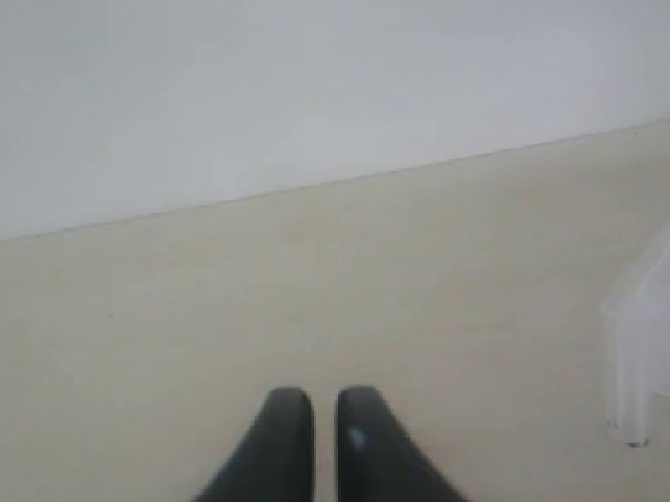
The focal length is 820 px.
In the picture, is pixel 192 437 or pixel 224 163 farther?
pixel 224 163

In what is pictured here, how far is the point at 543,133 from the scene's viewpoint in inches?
27.21

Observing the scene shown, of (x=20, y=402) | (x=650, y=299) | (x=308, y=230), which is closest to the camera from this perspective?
(x=650, y=299)

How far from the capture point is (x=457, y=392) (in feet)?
1.42

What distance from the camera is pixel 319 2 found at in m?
0.63

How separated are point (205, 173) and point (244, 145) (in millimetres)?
43

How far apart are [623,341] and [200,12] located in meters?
0.43

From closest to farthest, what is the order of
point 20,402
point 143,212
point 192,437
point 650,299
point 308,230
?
point 650,299, point 192,437, point 20,402, point 308,230, point 143,212

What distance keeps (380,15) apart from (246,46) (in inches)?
4.23

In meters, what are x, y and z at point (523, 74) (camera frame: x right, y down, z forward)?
(0.150, -0.141, 0.664)

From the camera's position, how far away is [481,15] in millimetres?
641

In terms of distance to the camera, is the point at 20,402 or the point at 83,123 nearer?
the point at 20,402

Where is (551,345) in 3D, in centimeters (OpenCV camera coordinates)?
(11.8, 5.1, 45.3)

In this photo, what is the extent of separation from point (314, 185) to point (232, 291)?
0.17 m

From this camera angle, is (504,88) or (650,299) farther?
(504,88)

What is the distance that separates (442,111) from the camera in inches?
26.78

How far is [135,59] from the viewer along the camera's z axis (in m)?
0.66

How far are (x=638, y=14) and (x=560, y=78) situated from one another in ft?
0.24

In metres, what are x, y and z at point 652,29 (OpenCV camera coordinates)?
(0.244, -0.171, 0.645)

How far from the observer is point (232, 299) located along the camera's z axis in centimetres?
57.1

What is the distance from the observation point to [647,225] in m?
0.55

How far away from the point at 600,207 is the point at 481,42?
0.17 meters

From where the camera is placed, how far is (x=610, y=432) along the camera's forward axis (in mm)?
386
